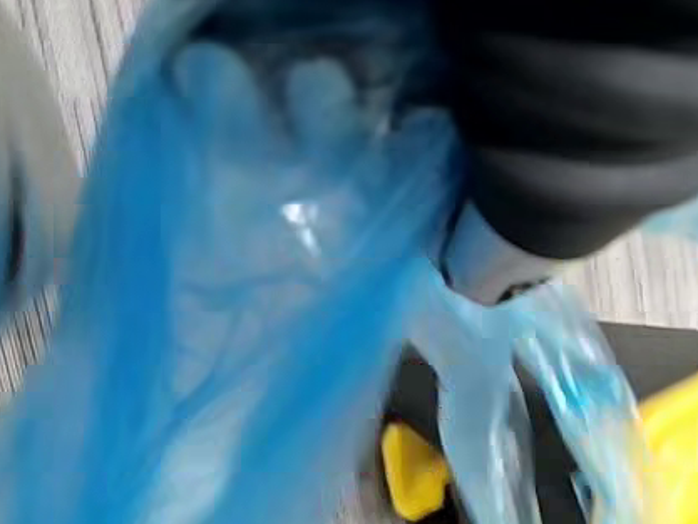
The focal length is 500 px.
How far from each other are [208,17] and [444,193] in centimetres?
5.4

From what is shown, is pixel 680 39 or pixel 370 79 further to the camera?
pixel 370 79

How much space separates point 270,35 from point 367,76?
18mm

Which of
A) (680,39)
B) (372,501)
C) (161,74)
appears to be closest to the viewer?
(680,39)

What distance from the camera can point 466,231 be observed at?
0.076m

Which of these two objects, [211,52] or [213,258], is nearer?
[211,52]

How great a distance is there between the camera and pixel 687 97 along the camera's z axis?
0.141 ft

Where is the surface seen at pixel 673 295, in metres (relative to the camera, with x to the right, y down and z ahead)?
(0.628, 0.063, 0.928)

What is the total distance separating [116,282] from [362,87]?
3.55 inches

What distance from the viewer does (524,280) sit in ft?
0.251

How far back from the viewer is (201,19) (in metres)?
0.094

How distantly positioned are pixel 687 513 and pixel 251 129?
35.3 cm

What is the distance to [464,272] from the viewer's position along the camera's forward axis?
0.272 ft

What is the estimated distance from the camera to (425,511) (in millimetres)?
646

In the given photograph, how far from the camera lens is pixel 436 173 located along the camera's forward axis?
0.272 feet

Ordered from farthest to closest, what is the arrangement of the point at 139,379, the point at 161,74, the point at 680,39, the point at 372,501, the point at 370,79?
the point at 372,501, the point at 139,379, the point at 161,74, the point at 370,79, the point at 680,39

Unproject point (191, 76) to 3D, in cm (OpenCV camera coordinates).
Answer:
(-3.0, -3.7, 10.1)

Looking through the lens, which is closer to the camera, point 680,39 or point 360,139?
point 680,39

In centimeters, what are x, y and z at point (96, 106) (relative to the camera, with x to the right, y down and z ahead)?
(-26.0, -16.3, 54.6)

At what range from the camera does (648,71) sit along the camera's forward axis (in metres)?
0.043

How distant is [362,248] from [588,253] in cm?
4.4

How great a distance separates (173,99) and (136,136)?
16 millimetres

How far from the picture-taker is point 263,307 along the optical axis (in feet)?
0.379
